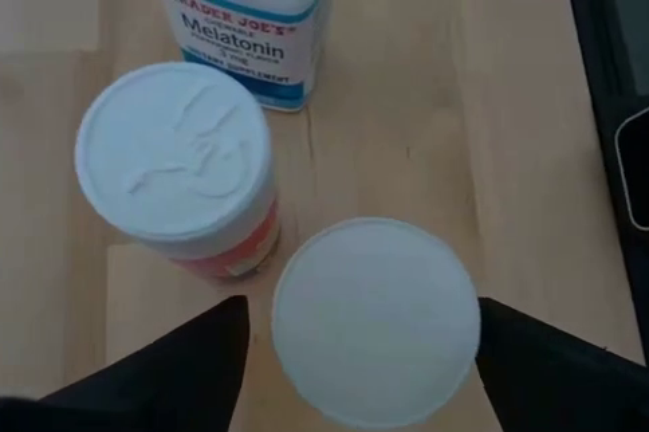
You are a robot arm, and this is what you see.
Which side of the photo, bottom or top, should a crop start from so that the pink bottle near [176, 160] disappears before the white melatonin bottle near [247, 48]?
bottom
Where, left or right, would the pink bottle near [176, 160] be in a left-right mirrored copy of the picture?
right
With fake shallow focus locked on the nearest part of the scene, which of the pink bottle near [176, 160] or the white melatonin bottle near [247, 48] would look softer?
the white melatonin bottle
Which side border of the image, left or right, has less space between it and the pink bottle near [176, 160]?
left
